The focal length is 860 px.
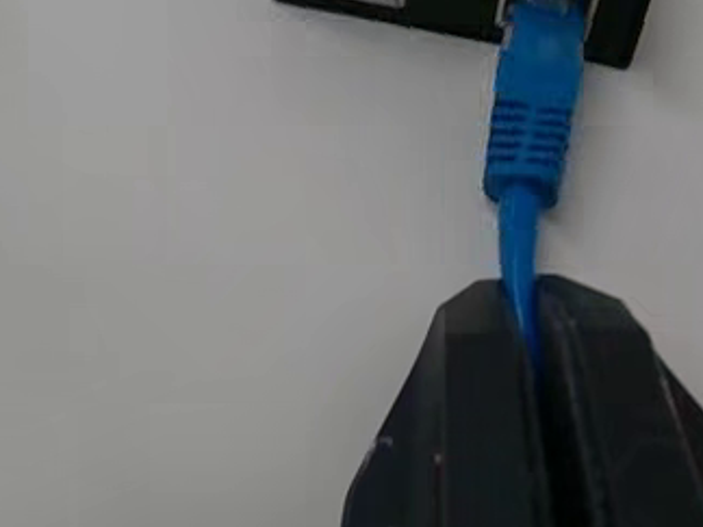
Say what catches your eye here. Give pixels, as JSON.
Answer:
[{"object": "cable", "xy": [530, 133]}]

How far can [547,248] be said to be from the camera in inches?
4.47

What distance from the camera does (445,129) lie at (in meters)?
0.125

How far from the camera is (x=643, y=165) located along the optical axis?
0.122 m

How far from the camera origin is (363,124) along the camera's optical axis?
126 mm

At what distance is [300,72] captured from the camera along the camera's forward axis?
13.1 cm

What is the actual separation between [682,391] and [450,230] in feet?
0.158

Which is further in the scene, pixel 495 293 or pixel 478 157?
pixel 478 157

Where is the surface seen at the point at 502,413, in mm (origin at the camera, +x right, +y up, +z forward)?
(12, -12, 67)

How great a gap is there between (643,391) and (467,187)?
2.18 inches

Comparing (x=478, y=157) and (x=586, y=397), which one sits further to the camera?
(x=478, y=157)

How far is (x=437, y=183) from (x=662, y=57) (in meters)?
0.047

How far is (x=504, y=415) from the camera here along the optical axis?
6.7cm

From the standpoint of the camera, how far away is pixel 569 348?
7.3cm

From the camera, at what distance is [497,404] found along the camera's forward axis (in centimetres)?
6.8

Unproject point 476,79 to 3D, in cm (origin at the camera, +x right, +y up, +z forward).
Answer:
(1.9, 2.9, 13.1)

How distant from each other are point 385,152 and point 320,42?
0.081 feet
